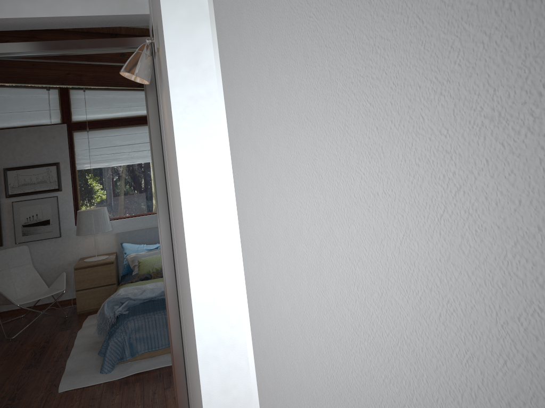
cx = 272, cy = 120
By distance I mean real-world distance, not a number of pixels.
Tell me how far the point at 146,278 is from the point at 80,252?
1.40 metres

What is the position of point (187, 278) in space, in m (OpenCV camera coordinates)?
(-0.28, 0.52, 1.51)

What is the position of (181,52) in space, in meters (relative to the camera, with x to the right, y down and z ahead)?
(-0.30, -0.22, 1.52)

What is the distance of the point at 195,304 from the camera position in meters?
1.44

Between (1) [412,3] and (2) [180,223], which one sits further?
(2) [180,223]

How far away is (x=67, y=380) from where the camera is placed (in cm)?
338

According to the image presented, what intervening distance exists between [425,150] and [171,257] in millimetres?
2150

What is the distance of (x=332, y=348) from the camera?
32 centimetres

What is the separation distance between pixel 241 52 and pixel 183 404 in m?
2.16

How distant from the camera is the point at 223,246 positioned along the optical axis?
1.48 meters

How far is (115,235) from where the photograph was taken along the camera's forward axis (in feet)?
19.2

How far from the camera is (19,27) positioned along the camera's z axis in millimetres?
2206

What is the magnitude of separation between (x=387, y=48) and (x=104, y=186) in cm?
629

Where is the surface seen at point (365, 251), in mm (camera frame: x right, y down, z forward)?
(51, 72, 255)

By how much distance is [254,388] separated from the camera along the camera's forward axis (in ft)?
6.52

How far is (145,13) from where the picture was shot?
223cm

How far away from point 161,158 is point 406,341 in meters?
2.08

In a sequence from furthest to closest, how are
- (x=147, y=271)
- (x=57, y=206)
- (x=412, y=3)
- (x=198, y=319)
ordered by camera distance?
(x=57, y=206) → (x=147, y=271) → (x=198, y=319) → (x=412, y=3)

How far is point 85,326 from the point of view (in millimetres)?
4618

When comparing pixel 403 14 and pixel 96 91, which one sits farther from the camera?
pixel 96 91

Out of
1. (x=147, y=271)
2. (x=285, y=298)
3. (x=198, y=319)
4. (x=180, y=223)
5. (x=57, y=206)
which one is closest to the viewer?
(x=285, y=298)

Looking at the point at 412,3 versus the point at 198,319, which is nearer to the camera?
the point at 412,3

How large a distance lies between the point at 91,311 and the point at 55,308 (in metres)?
0.65
